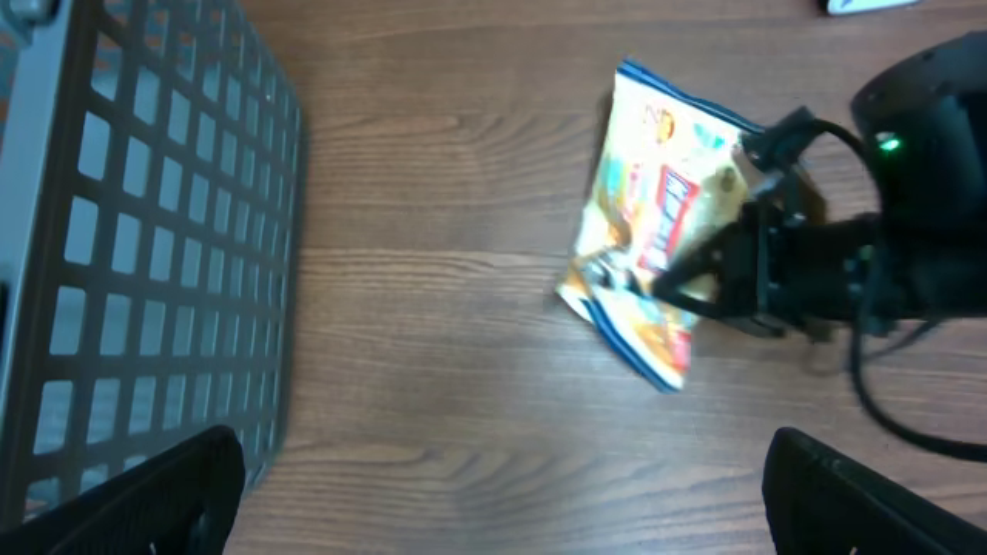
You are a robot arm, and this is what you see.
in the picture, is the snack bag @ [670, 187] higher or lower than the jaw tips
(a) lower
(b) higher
b
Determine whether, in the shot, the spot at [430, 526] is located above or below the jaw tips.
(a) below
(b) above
a
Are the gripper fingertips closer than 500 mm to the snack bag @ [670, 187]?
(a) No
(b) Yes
b
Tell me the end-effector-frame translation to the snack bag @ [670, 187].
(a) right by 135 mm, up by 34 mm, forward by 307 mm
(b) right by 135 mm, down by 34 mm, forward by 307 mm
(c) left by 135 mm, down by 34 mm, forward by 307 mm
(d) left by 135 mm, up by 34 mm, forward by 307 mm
b
